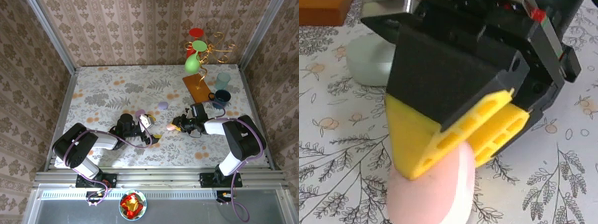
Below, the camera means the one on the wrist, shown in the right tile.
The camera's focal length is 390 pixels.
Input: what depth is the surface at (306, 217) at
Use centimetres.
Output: 21.1 cm
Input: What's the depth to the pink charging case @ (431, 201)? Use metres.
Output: 0.181 m
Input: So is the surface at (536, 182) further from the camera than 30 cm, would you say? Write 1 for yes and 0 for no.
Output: 0
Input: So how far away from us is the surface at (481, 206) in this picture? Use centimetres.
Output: 21.5 cm
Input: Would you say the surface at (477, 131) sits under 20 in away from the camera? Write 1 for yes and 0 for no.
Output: 1
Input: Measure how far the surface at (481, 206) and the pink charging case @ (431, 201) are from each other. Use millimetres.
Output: 44 mm
